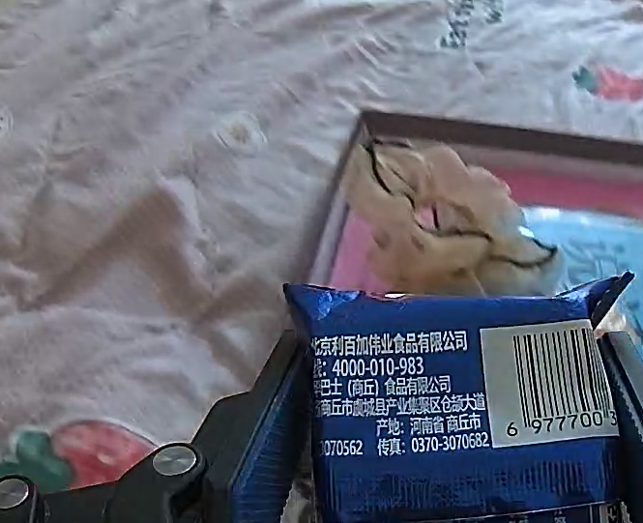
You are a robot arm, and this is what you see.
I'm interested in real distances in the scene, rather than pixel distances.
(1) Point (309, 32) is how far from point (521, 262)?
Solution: 311 mm.
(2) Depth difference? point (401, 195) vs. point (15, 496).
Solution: 181 mm.
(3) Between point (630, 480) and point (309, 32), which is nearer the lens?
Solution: Point (630, 480).
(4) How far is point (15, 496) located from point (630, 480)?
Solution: 93 mm.
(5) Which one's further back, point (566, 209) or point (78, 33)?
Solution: Point (78, 33).
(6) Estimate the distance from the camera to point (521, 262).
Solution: 266 mm.
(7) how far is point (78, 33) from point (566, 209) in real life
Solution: 435 mm.
